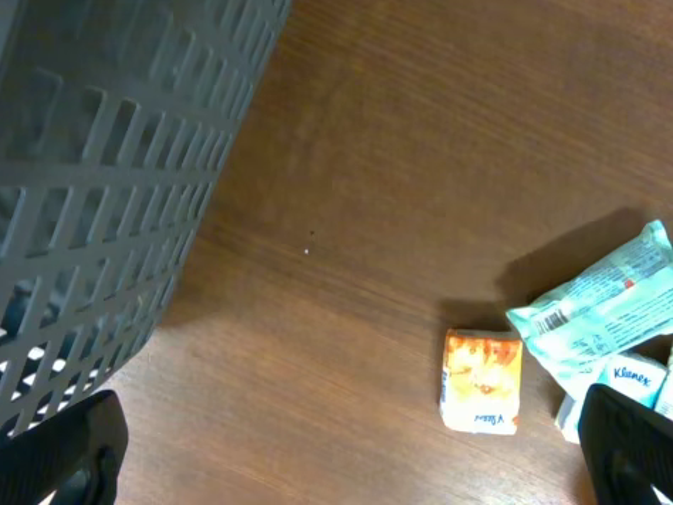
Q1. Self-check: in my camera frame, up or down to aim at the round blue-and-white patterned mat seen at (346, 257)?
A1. No round blue-and-white patterned mat in view, so I can't say.

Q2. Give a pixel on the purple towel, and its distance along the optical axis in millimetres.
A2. I can't tell, because I don't see any purple towel.

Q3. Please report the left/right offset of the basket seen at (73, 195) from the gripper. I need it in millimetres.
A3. left 109 mm

